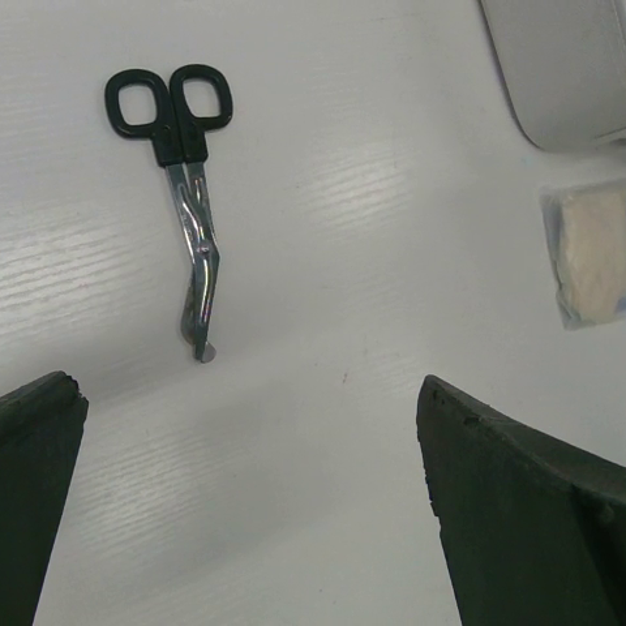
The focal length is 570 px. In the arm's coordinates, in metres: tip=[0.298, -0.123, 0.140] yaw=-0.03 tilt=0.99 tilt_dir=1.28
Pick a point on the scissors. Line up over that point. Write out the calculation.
Scissors: pixel (174, 131)
Going straight down, the gripper lands at: (157, 367)
Offset right in the picture ≈ 0.005 m
Offset up in the picture ≈ 0.115 m
Picture right, in the arm's axes = (cos(yaw), sin(yaw)) = (cos(-0.03), sin(-0.03)) = (1.000, -0.030)
Picture up, in the arm's axes = (-sin(yaw), cos(yaw)) = (0.030, 1.000)
Move = offset right * picture right + offset up * picture up = 0.005 * (1.000, -0.030) + 0.115 * (0.030, 1.000) = (0.008, 0.115) m
Target = tip + move = (0.298, -0.123) + (0.008, 0.115) = (0.306, -0.008) m
Distance to move = sqrt(0.008^2 + 0.115^2) = 0.115 m
Lined up before moving (within 0.02 m)? 0.115 >= 0.02, so no
